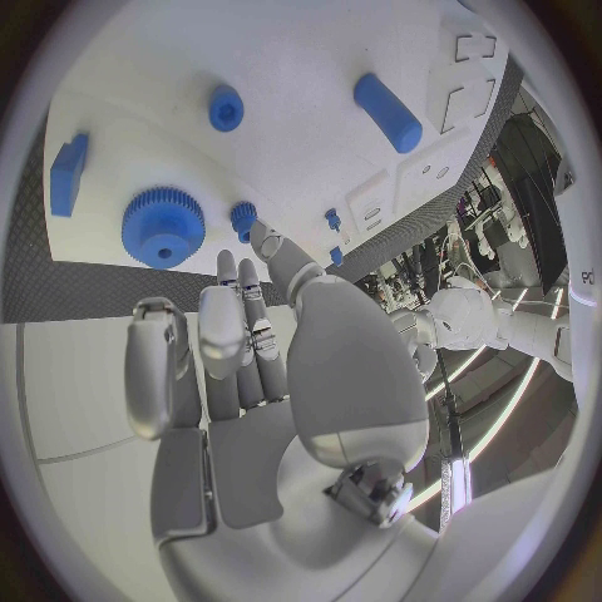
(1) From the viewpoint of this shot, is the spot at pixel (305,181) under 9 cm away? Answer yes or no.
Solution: No
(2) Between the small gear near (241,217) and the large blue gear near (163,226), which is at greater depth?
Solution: The small gear
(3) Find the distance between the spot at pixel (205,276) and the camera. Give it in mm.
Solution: 198 mm
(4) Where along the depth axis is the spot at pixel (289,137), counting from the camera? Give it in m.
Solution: 0.092 m
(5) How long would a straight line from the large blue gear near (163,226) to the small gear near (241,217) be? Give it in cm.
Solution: 5.9 cm
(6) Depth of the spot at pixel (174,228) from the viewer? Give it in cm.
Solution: 8.9 cm
